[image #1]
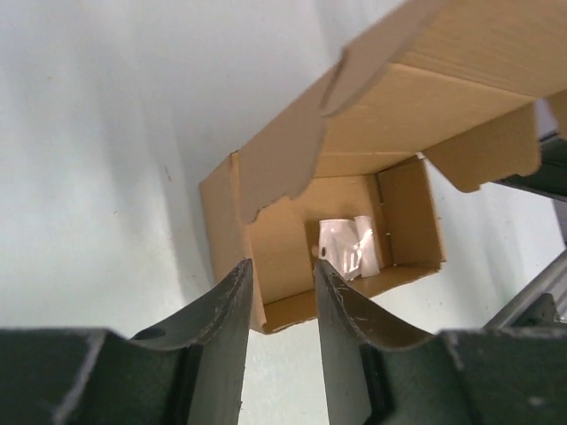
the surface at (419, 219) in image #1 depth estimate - 29.6 centimeters
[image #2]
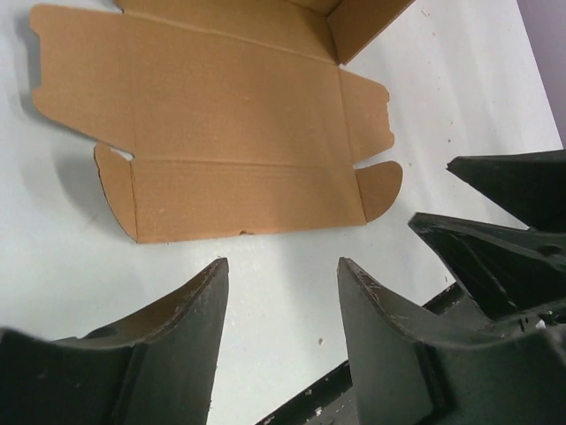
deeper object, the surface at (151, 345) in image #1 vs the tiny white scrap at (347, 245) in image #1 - the tiny white scrap at (347, 245) in image #1
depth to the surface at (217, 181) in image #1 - 19.5 centimeters
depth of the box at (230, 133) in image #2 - 22.2 centimeters
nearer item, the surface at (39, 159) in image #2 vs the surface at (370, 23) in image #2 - the surface at (39, 159) in image #2
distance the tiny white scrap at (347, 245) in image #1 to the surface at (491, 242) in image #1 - 25.8 centimeters
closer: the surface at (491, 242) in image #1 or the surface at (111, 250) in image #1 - the surface at (111, 250) in image #1
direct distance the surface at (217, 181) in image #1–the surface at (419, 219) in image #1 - 18.5 centimeters
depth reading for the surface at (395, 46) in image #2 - 34.8 centimeters
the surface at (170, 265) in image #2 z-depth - 19.3 centimeters
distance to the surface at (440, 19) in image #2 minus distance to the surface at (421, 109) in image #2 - 5.4 centimeters
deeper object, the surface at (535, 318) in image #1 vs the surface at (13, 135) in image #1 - the surface at (535, 318) in image #1
